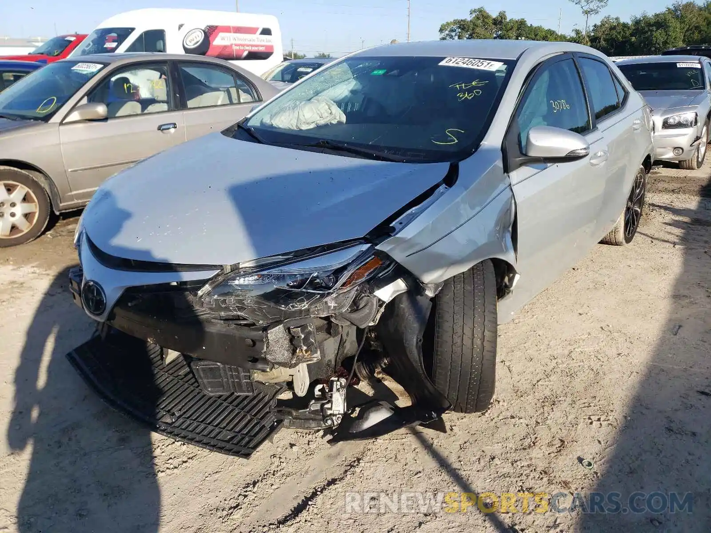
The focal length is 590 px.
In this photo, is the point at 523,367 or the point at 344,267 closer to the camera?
the point at 344,267

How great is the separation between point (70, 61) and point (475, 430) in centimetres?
537

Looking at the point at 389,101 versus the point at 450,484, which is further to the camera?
the point at 389,101

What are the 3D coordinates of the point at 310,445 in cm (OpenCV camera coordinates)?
(-21, 82, 269)

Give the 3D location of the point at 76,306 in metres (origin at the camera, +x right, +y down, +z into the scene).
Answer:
(-1.87, 0.27, 3.92)

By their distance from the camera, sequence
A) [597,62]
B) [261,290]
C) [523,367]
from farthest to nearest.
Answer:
[597,62]
[523,367]
[261,290]

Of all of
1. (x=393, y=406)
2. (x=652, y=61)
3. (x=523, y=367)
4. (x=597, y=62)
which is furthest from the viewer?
(x=652, y=61)

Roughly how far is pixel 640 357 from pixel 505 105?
1650 mm

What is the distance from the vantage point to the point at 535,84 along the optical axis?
3252mm

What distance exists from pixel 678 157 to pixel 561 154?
625cm

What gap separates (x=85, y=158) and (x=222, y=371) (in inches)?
144

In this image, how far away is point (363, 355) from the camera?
2.69 meters

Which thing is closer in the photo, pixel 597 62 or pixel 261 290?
pixel 261 290

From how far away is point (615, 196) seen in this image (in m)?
4.12

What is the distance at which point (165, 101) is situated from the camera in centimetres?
588

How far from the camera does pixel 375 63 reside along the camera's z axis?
12.3ft

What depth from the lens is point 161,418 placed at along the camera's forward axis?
252cm

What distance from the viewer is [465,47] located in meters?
3.61

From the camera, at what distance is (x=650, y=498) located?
92.4 inches

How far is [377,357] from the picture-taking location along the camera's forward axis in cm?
268

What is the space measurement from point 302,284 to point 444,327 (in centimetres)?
70

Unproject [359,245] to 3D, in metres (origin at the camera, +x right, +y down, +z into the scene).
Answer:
(0.01, -0.08, 2.22)

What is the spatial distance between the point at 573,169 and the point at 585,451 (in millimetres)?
1560
